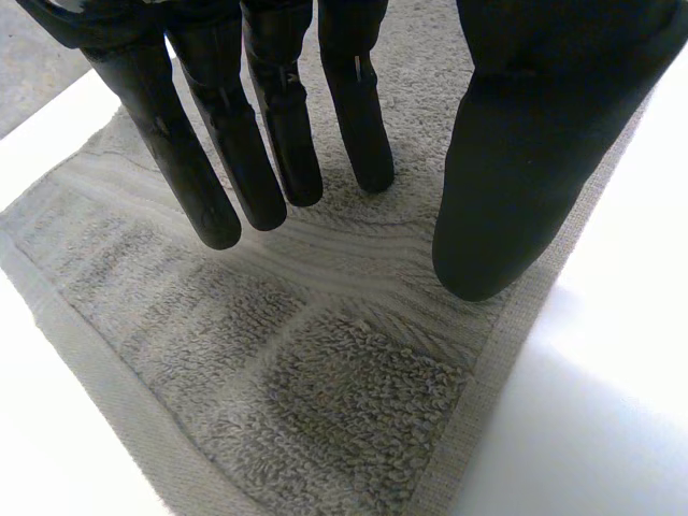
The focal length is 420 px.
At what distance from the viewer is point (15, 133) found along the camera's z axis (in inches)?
23.85

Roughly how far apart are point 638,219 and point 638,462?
72 mm

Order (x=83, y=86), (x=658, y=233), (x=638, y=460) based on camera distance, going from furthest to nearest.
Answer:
(x=83, y=86), (x=658, y=233), (x=638, y=460)

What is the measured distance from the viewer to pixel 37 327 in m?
0.20

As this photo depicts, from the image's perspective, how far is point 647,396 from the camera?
102mm

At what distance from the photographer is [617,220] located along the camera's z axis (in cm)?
13.1

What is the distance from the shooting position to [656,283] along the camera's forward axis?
11.7cm

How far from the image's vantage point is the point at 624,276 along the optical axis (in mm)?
120

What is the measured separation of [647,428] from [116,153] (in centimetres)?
34.3

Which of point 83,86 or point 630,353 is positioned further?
point 83,86

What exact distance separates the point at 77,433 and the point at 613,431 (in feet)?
0.56

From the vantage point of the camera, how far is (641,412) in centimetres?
10.0

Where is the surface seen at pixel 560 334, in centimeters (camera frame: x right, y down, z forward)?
(5.9, 2.0, 11.6)

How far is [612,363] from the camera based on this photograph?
0.11m

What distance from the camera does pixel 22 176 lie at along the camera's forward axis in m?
0.47

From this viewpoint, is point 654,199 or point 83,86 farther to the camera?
point 83,86

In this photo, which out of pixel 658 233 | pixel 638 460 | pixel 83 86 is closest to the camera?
pixel 638 460

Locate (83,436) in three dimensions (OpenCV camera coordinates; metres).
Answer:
(-0.095, 0.064, 0.151)

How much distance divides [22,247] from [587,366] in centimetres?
32.9

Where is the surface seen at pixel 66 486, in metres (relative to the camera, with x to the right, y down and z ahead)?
(-0.094, 0.076, 0.142)

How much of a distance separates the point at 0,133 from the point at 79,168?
43.8 cm
